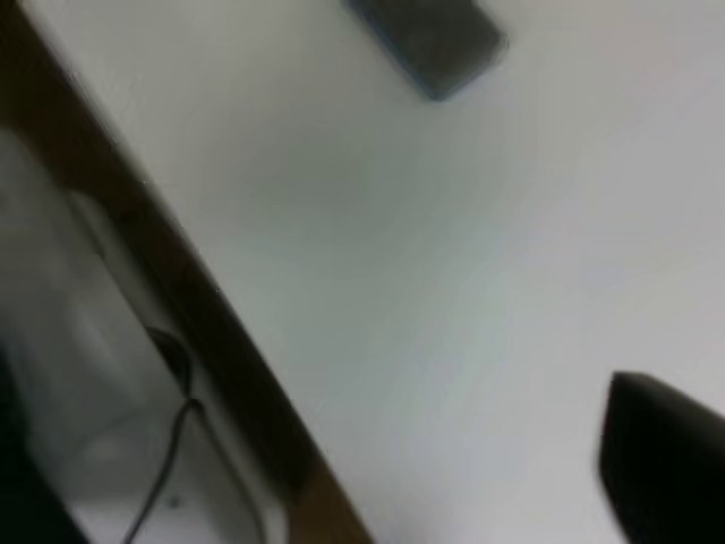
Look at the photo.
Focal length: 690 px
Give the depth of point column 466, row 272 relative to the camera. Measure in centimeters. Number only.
37.0
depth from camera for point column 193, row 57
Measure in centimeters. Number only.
39.1
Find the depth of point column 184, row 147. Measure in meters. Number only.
0.383
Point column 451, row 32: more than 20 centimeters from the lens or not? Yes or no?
yes
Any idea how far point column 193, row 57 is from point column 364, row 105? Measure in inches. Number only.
3.9
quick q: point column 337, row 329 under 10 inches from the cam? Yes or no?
no
